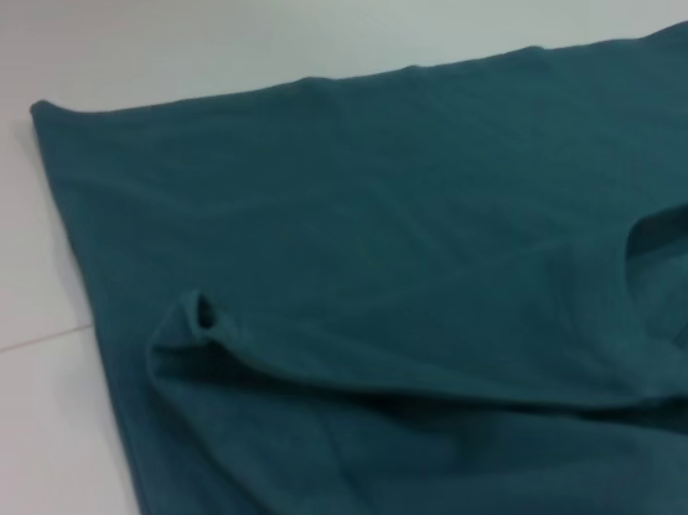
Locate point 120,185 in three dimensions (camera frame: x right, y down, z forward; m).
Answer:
(-0.121, -0.040, 0.413)

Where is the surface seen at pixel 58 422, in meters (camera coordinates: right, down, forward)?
(-0.105, 0.061, 0.280)

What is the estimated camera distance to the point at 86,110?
49.0 cm

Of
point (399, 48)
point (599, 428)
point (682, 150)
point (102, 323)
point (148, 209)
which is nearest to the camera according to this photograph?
point (599, 428)

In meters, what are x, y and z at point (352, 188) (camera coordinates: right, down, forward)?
(0.005, -0.039, 0.421)

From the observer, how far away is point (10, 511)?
24.8 cm

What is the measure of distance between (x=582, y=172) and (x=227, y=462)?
0.932ft

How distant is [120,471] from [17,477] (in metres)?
0.034

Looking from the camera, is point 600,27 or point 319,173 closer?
point 319,173

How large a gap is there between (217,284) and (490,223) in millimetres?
148

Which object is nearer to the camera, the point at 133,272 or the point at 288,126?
the point at 133,272

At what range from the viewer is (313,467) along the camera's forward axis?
0.263 metres

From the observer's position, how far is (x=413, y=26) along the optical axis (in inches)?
25.60

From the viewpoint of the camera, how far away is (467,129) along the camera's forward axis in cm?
48.9

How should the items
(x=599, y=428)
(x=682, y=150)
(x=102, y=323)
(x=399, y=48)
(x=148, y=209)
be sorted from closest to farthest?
(x=599, y=428) → (x=102, y=323) → (x=148, y=209) → (x=682, y=150) → (x=399, y=48)

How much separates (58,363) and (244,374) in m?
0.075

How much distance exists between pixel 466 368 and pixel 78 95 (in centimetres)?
34.1

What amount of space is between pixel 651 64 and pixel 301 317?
0.404m

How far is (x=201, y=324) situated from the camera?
0.309 m

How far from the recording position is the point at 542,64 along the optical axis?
0.583 meters

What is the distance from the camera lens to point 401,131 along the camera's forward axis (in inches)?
18.95

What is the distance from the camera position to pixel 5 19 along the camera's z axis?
622 millimetres

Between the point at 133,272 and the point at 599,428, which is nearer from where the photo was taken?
the point at 599,428
